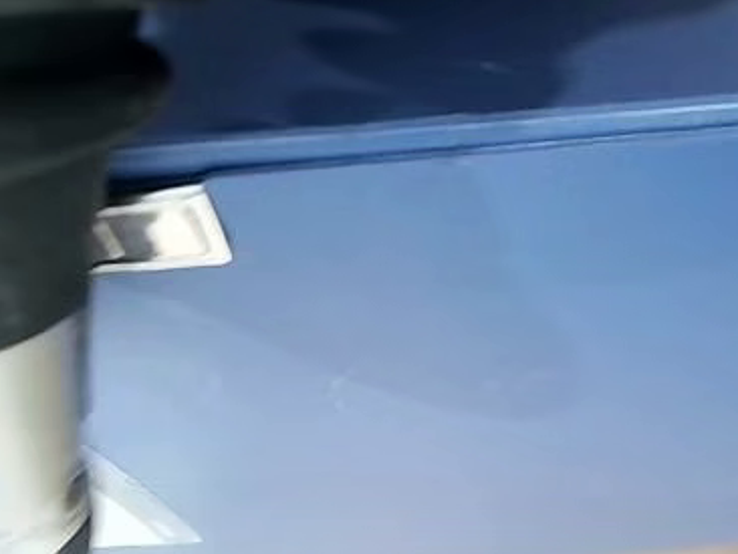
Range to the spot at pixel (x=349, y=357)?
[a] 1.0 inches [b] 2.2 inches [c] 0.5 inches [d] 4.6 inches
[d] 4.6 inches
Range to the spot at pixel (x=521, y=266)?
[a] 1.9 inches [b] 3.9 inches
[b] 3.9 inches
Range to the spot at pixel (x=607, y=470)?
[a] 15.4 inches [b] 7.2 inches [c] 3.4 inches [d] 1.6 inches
[b] 7.2 inches
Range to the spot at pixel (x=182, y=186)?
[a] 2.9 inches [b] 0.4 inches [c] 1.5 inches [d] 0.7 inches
[a] 2.9 inches
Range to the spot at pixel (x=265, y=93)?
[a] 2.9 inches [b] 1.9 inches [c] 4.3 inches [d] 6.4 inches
[a] 2.9 inches
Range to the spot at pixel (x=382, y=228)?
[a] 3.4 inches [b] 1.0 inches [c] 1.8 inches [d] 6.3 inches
[a] 3.4 inches
